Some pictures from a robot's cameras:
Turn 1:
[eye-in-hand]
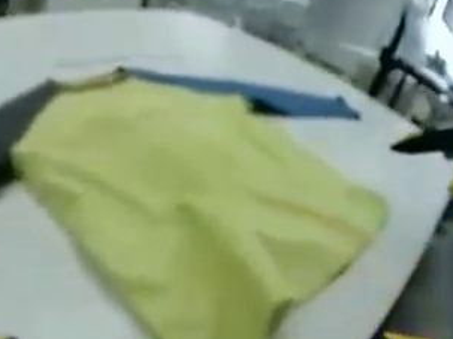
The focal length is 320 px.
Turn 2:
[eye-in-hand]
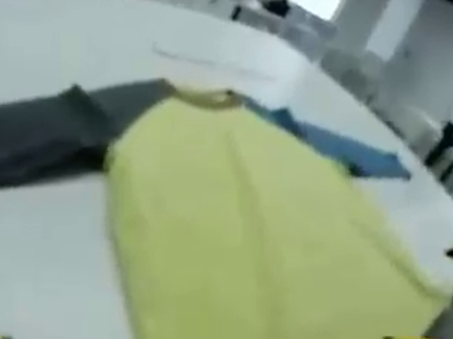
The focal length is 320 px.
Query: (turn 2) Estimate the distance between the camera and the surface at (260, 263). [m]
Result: It's roughly 0.249 m from the lens.
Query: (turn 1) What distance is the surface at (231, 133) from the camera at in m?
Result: Around 0.378 m.
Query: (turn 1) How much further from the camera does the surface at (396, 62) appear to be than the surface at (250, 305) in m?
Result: 0.679 m more distance.
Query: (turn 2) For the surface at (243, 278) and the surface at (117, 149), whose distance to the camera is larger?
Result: The surface at (117, 149) sits farther back.
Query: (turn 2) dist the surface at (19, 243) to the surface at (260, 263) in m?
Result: Around 0.184 m.
